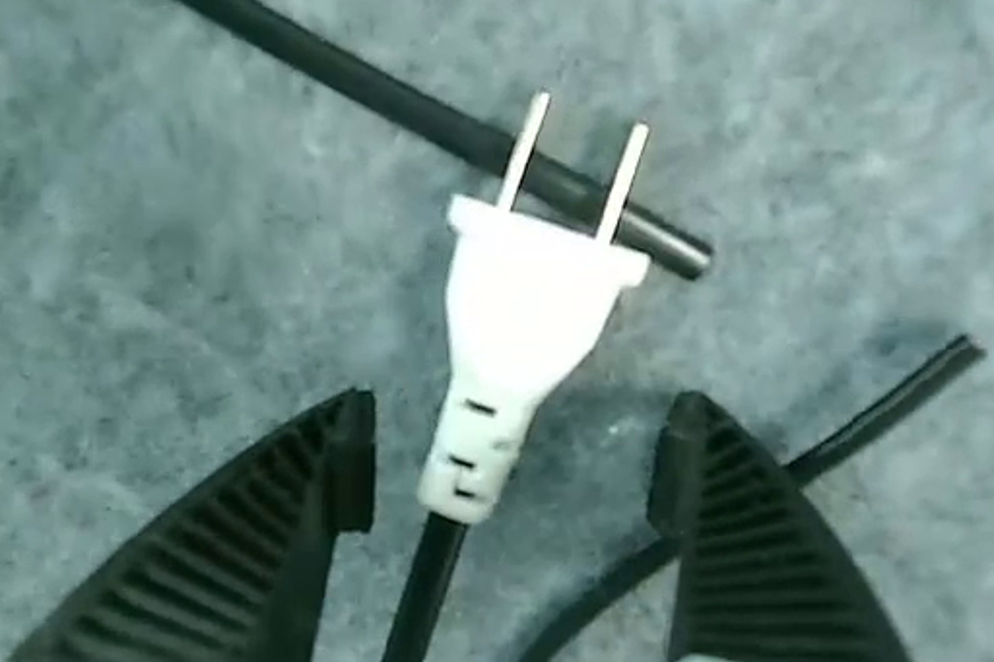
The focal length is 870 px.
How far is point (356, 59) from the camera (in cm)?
12.9
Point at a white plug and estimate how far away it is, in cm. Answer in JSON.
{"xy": [536, 286], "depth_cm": 12.0}
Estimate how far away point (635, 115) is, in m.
0.124
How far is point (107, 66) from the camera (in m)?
0.139
